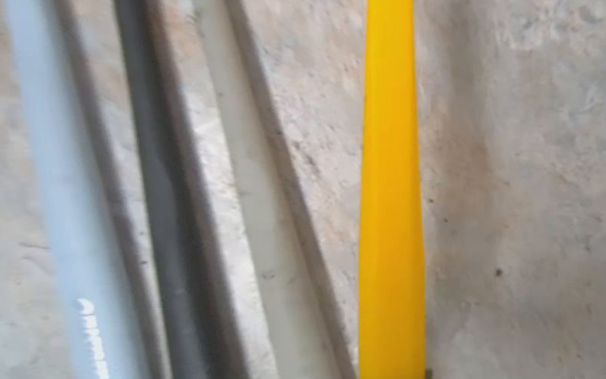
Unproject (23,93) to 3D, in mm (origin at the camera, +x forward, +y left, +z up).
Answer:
(128, 62, 22)

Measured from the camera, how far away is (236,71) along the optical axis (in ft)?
0.370

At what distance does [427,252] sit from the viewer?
114 mm

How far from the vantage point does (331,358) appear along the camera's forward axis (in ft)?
0.415

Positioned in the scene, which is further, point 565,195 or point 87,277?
point 87,277

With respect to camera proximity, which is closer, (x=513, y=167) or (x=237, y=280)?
(x=513, y=167)

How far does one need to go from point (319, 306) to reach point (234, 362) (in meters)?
0.025

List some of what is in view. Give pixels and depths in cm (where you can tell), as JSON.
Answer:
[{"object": "black toothbrush", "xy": [146, 104], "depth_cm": 11.8}, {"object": "yellow plastic toothbrush", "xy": [390, 104]}]

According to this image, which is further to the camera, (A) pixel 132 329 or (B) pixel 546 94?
(A) pixel 132 329

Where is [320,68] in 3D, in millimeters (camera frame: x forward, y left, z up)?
(110, -4, 25)

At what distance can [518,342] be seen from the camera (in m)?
0.114

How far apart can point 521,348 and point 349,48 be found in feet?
0.240

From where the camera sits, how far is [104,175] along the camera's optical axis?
0.428 feet

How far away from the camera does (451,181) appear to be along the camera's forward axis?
0.357 ft

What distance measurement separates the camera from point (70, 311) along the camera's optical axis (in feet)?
0.455

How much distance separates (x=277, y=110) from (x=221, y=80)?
0.043 ft

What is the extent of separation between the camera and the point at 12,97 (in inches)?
5.15

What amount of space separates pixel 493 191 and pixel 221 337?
0.071m
